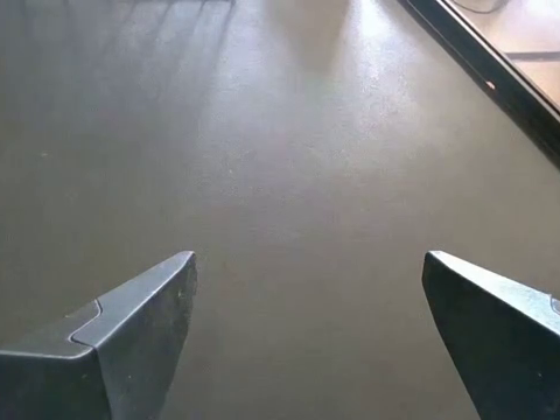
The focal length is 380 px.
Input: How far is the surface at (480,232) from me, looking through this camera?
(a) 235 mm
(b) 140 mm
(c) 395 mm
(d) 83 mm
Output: a
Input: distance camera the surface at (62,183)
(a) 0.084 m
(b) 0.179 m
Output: b
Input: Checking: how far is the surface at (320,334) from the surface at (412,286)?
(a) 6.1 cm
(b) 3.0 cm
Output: a
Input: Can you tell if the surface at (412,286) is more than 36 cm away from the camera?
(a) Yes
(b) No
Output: b
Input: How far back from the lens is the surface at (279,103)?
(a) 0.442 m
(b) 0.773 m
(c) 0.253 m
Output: c
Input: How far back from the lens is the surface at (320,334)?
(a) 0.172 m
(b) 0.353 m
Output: a
